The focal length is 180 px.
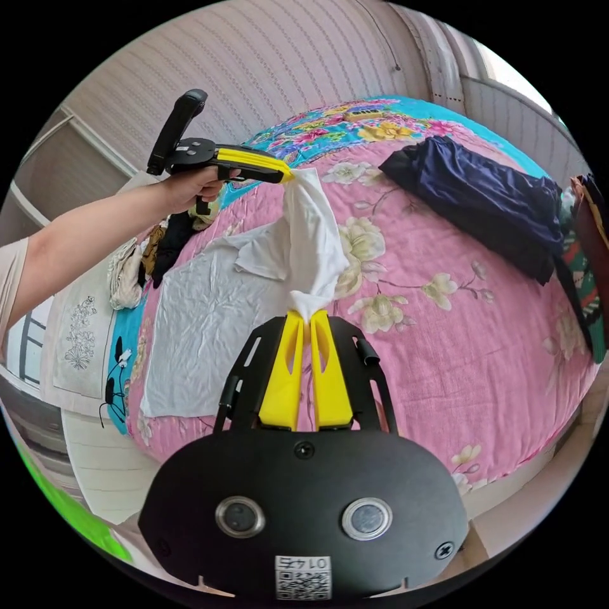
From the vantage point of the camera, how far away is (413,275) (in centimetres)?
22.2

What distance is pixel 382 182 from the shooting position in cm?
29.9

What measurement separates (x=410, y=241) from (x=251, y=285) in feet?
0.986

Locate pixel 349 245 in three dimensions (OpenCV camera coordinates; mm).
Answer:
(74, -114, 282)

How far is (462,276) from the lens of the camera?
0.191 meters

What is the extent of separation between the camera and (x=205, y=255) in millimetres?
450

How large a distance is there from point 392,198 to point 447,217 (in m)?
0.113

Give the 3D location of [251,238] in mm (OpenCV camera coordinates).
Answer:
(-124, -172, 380)

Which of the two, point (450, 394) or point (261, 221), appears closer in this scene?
point (450, 394)

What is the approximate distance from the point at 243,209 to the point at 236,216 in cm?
3.0

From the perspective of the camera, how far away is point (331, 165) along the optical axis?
388 mm

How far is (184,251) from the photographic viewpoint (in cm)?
55.0

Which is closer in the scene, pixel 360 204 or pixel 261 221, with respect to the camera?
pixel 360 204

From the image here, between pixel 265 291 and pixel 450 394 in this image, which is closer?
pixel 450 394

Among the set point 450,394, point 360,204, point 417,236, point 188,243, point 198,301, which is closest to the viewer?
point 450,394

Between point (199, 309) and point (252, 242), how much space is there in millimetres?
201

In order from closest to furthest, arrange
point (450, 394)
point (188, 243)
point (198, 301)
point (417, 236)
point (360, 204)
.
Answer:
point (450, 394)
point (417, 236)
point (360, 204)
point (198, 301)
point (188, 243)

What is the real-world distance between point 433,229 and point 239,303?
38.1 cm

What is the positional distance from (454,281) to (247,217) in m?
0.496

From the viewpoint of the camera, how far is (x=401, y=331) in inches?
8.10

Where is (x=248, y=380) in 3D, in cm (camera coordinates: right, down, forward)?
(-2.5, 2.9, 7.1)

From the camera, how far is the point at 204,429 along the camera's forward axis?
0.269 m

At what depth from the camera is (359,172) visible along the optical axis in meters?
0.333
